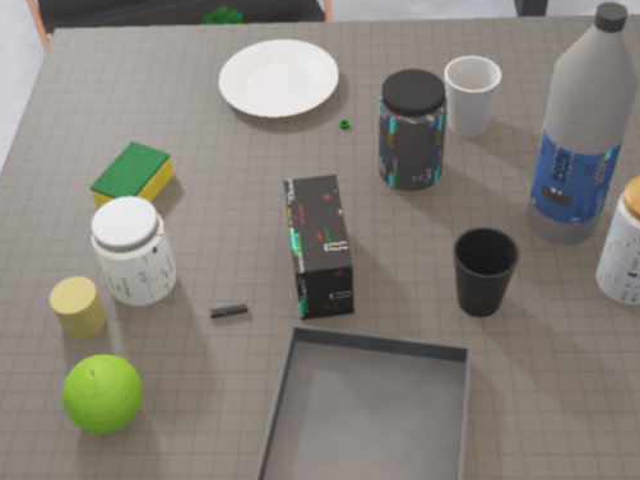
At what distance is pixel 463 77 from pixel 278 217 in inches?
12.72

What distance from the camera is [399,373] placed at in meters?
0.945

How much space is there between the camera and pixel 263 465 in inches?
34.00

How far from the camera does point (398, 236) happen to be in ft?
3.524

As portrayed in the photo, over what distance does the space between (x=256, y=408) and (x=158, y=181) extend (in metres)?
0.359

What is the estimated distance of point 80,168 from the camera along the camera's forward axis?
118.0cm

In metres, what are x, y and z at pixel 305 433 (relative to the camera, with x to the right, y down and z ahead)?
(-0.015, 0.202, 0.904)

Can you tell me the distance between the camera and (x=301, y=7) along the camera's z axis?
2.331 meters

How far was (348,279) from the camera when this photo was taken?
0.950 m

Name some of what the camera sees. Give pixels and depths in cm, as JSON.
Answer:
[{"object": "tray", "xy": [366, 433], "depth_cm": 90.1}, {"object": "jar", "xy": [133, 251], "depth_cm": 95.1}, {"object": "box", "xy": [319, 247], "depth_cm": 95.1}, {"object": "plate", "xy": [278, 78], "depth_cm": 127.8}]

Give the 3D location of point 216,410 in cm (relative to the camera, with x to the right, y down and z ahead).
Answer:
(-11.2, 18.3, 93.0)

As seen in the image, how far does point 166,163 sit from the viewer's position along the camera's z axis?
113.5 cm

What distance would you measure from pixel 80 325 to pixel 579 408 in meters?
0.555

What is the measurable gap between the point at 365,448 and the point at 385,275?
22.7 centimetres

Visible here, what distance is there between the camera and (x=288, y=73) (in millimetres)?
1284
